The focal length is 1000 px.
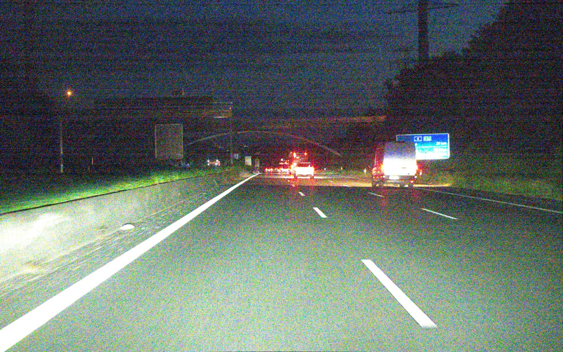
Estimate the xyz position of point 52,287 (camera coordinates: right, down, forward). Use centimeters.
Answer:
(-269, 135, 1190)

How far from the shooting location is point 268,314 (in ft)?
32.8

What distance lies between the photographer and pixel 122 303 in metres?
10.6

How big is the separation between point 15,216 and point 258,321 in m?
5.09

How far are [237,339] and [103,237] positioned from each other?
416 inches

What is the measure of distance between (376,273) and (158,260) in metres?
3.56

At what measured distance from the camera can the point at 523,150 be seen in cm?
6961

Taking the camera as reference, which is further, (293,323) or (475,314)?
(475,314)

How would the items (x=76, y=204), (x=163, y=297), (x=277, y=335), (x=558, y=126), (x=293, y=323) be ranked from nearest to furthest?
(x=277, y=335) < (x=293, y=323) < (x=163, y=297) < (x=76, y=204) < (x=558, y=126)

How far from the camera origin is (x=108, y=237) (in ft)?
62.7

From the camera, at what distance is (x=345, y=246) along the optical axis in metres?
18.1

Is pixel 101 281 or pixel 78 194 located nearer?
pixel 101 281

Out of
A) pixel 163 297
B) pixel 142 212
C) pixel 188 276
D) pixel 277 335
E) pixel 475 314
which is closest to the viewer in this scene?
pixel 277 335

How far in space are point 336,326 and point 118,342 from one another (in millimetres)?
2071

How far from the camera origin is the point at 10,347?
8141mm

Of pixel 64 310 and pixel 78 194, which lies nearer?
pixel 64 310

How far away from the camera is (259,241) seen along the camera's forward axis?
1884cm

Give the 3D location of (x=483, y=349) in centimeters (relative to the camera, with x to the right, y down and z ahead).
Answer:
(167, 143, 820)

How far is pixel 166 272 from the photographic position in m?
13.6

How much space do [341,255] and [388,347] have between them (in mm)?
8111

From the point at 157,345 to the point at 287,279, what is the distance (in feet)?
15.7

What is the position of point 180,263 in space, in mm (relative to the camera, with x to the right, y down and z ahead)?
(-1445, 1329, 14699)

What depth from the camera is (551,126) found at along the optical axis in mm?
57173
